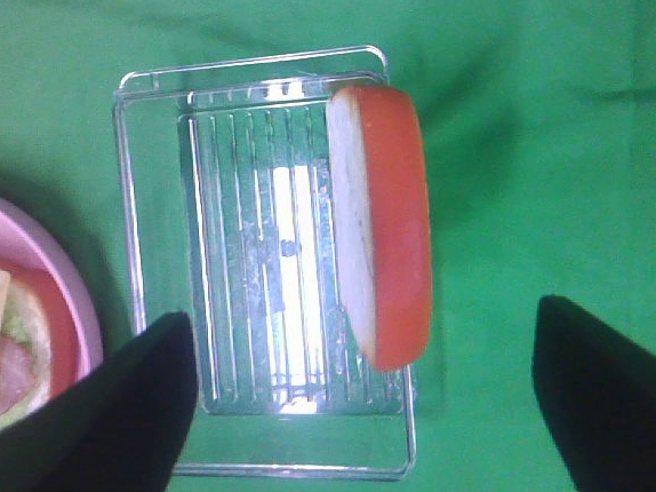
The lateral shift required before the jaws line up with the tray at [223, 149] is 71 mm to the left.
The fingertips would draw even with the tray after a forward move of 217 mm.
